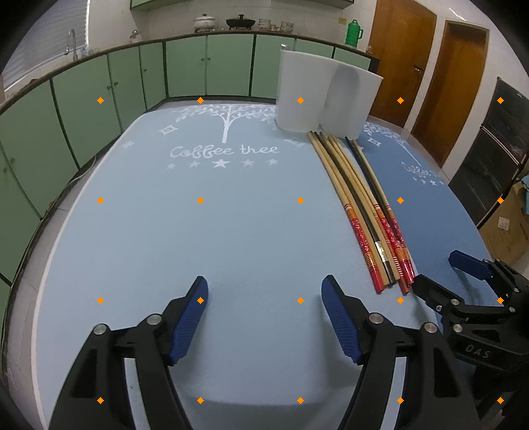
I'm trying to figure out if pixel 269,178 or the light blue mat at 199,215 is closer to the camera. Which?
light blue mat at 199,215
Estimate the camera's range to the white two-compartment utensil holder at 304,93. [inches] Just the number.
9.0
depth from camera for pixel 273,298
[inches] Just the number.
4.9
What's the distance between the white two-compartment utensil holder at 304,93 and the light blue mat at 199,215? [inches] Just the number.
8.4
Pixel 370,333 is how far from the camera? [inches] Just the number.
2.7
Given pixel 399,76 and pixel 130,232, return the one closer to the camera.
pixel 130,232
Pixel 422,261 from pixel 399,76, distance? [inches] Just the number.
114.0
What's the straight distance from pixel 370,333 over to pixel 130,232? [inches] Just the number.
7.0
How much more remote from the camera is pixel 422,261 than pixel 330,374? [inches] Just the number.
2.3
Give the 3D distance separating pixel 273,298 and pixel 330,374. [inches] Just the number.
2.5
